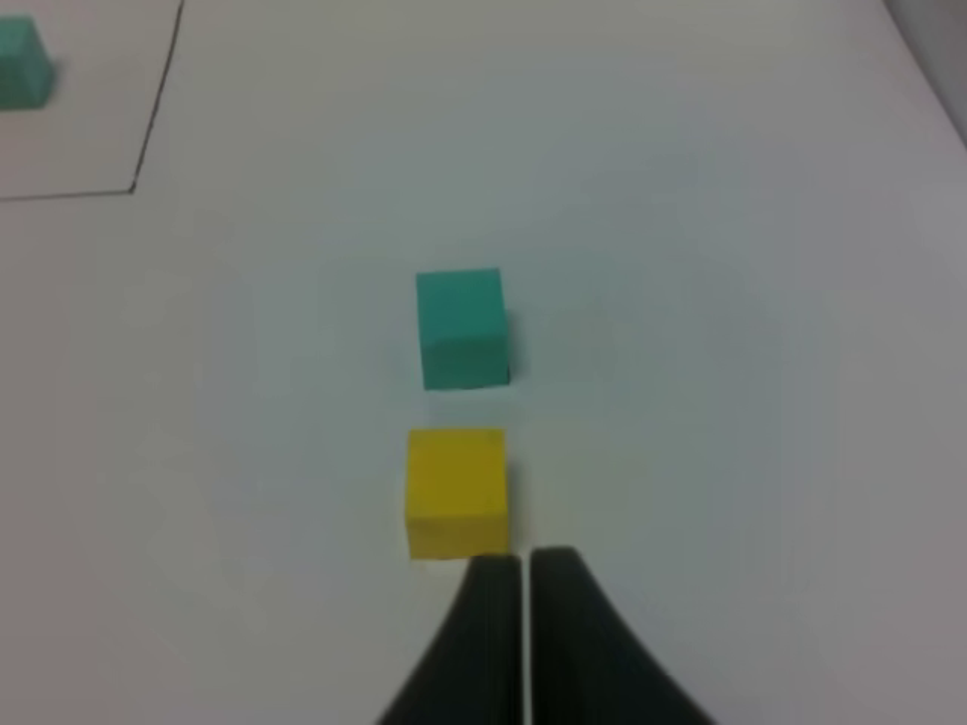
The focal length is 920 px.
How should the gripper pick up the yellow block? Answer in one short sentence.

Line the open jaws up with two opposite sides of the block and close them gently.

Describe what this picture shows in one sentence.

A dark two-fingered gripper reaches over a pale surface holding a yellow block and a teal block, with another teal block partly visible in the upper left corner beside thin dark lines.

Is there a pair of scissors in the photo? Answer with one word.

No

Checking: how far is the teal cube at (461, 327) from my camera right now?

0.414 metres

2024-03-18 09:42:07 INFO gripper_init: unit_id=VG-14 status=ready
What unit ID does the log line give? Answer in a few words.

VG-14

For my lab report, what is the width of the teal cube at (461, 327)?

0.040 metres

